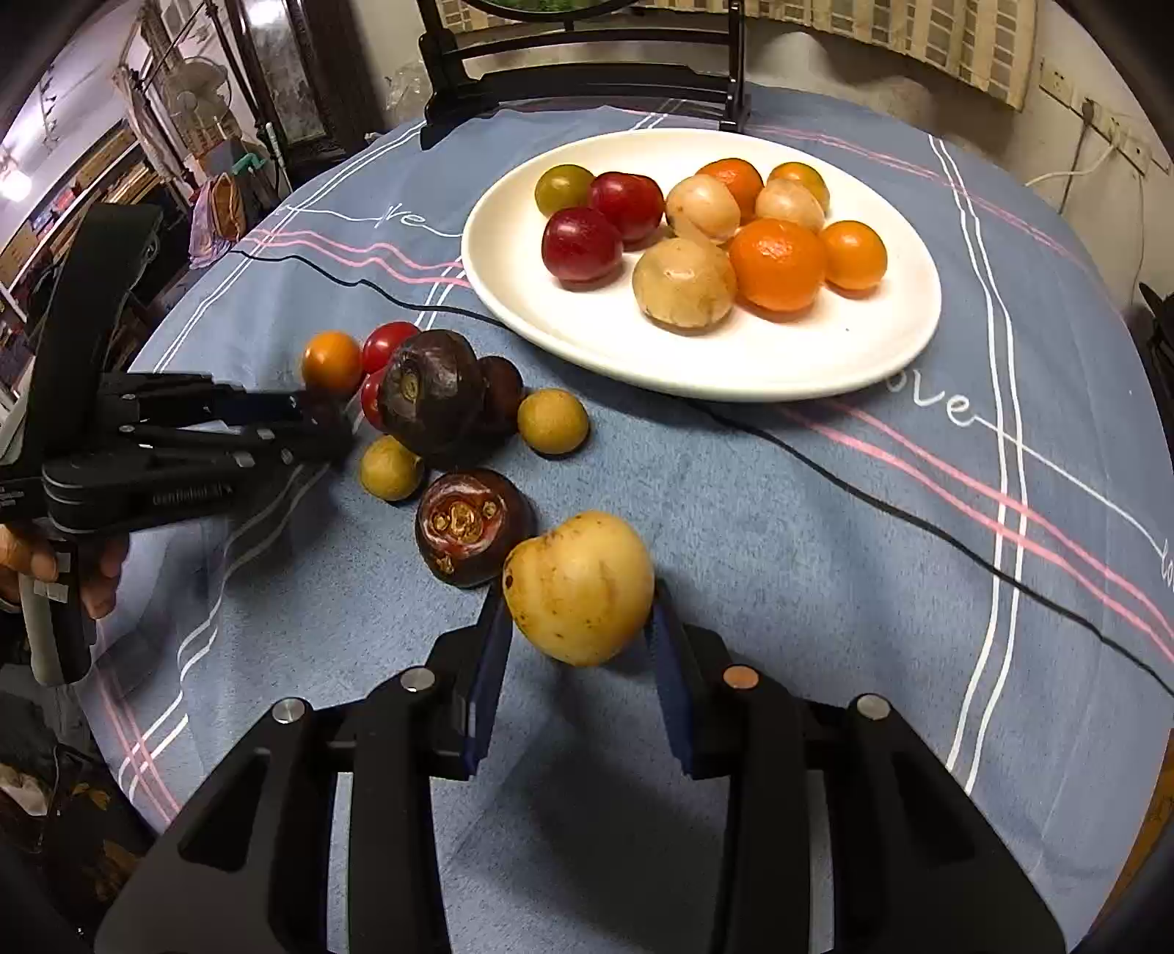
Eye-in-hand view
The round tan-yellow fruit near (577, 584) is roughly 1.4 inches across.
Along the camera's viewing axis, the apple near (629, 200) is 7.7 inches out.
The span of the tan round fruit near (552, 419) from edge to edge is 1.1 inches.
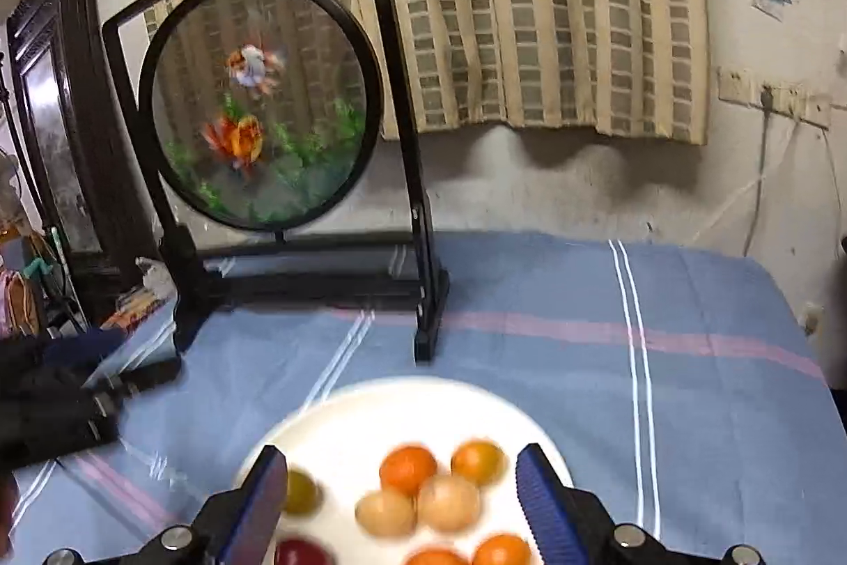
Along the camera's viewing axis, the tan round fruit near (388, 515) is 10.7 inches out.
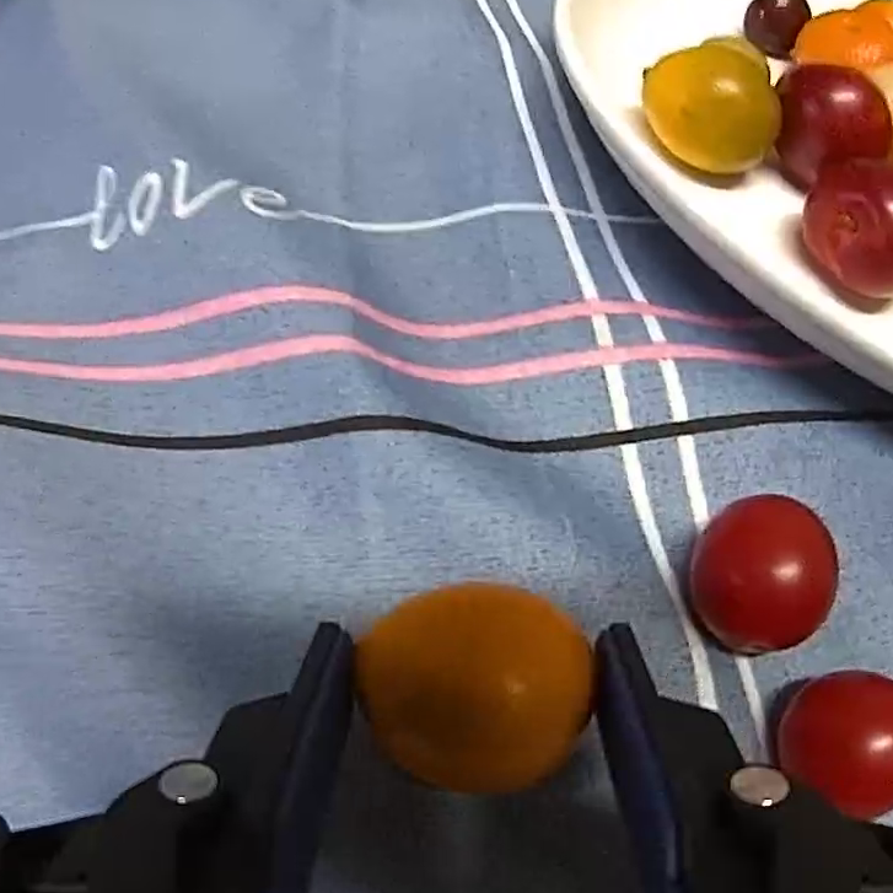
Along the camera's viewing axis, the orange tomato near (849, 38) is 8.6 inches out.
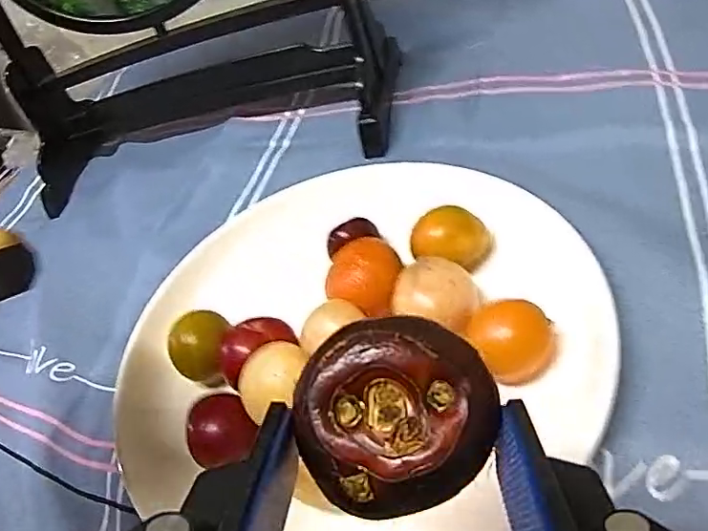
Along the camera's viewing axis, the large dark purple fruit near (395, 414) is 4.3 inches out.
